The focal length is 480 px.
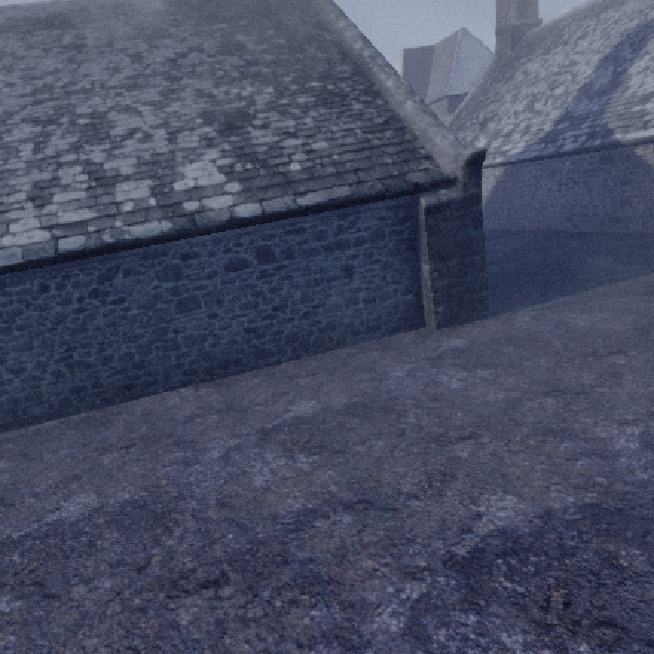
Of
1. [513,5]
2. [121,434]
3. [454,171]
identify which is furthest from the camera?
[513,5]

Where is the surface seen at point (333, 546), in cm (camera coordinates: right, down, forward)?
(4, 199, 435)

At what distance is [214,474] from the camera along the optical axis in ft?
18.8

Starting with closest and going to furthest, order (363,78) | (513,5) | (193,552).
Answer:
1. (193,552)
2. (363,78)
3. (513,5)

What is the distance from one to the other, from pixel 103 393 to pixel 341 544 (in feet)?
19.1

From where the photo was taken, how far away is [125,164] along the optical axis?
875 centimetres

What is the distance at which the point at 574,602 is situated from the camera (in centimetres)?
358

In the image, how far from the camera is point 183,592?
3997 millimetres

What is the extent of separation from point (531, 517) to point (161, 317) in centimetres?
648

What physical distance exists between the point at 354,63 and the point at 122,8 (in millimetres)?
6451

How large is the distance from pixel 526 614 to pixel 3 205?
9.33m

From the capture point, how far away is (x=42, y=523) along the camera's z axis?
5.16 m

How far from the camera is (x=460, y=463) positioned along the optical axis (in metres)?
5.38

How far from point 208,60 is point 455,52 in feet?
96.4

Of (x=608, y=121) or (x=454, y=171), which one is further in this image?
(x=608, y=121)

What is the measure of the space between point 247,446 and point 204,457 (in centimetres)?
59

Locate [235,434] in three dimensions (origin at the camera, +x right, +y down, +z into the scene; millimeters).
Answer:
(-1325, 1539, 6674)

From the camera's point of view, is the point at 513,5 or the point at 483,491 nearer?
the point at 483,491

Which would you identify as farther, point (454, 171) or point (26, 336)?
point (454, 171)

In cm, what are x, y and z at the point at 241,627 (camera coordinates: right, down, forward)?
(-67, 232, 361)

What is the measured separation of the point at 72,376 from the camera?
318 inches

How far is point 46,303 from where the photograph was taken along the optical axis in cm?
768

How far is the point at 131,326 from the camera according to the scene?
8223mm
